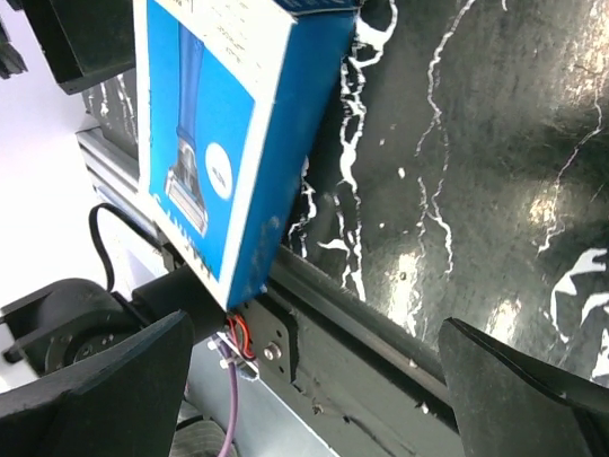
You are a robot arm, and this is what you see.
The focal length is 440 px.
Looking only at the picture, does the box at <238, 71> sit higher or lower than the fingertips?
higher
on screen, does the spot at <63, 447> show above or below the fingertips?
below
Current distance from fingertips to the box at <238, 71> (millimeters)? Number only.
109
